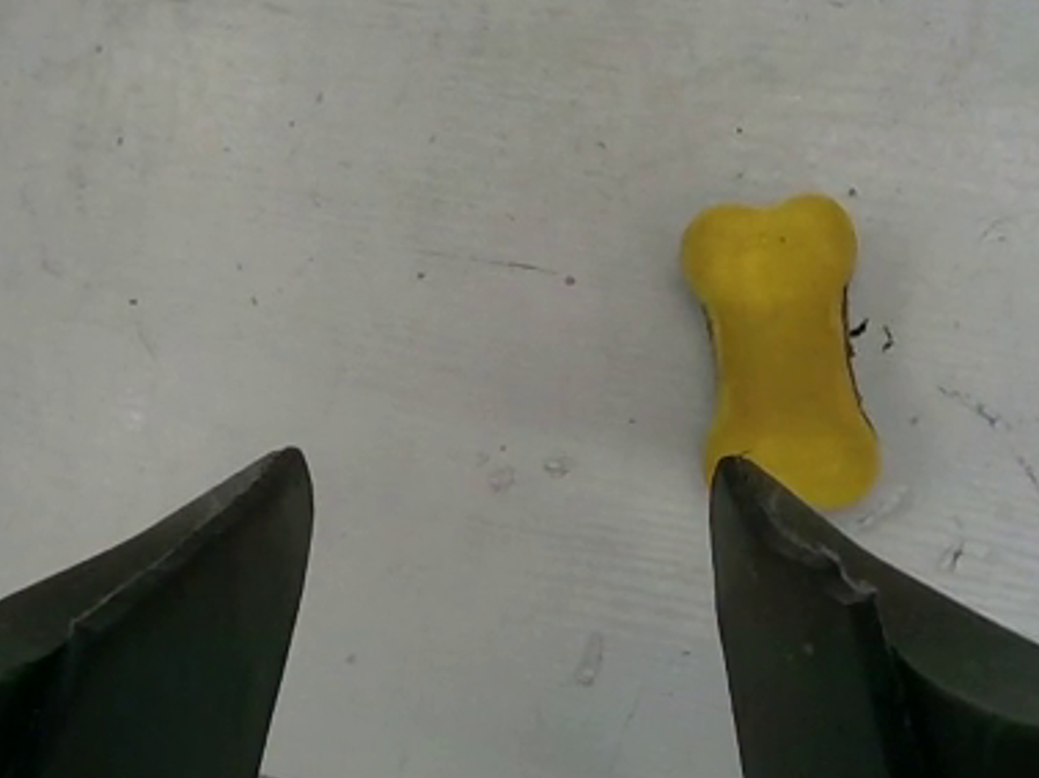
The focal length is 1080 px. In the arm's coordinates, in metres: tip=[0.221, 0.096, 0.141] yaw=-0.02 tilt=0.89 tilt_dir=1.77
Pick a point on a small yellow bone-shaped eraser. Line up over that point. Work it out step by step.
Small yellow bone-shaped eraser: at (781, 356)
Spot straight below the gripper: (659, 411)
Error right in the picture ~ 0.032 m
Error up in the picture ~ 0.015 m
Picture right, in the arm's axes = (cos(yaw), sin(yaw)) = (cos(-0.02), sin(-0.02)) = (1.000, -0.020)
Picture up, in the arm's axes = (-sin(yaw), cos(yaw)) = (0.020, 1.000)
Move = error right * picture right + error up * picture up = 0.032 * (1.000, -0.020) + 0.015 * (0.020, 1.000) = (0.032, 0.014) m
New position = tip + move = (0.221, 0.096) + (0.032, 0.014) = (0.253, 0.110) m
Distance to move = sqrt(0.032**2 + 0.014**2) = 0.035 m
Lined up already (within 0.02 m)? 0.035 >= 0.02, so no
